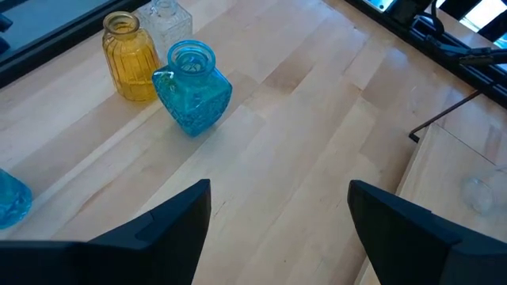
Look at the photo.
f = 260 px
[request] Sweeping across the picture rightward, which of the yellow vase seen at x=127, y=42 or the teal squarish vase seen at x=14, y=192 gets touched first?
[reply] The teal squarish vase
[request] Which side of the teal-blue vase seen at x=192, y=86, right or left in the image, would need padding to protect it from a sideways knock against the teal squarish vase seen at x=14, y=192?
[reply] Left
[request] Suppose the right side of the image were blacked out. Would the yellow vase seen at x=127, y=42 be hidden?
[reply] No
